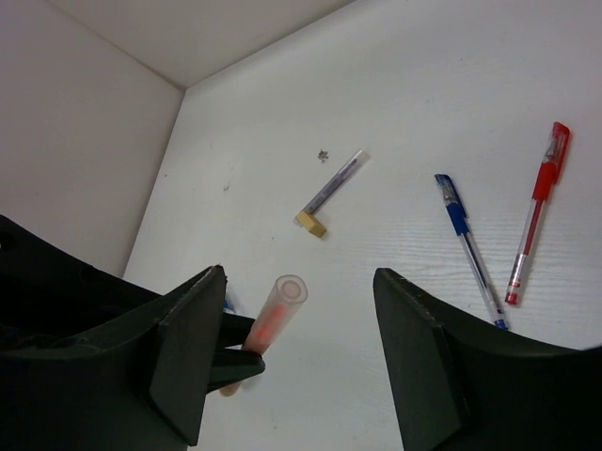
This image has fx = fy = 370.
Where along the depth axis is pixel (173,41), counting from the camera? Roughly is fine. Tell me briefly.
The distance between the lens and pixel (173,41) is 73cm.
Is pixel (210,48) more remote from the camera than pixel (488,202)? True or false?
true
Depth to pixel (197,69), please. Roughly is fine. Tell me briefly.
The camera is separated from pixel (197,69) by 80cm.
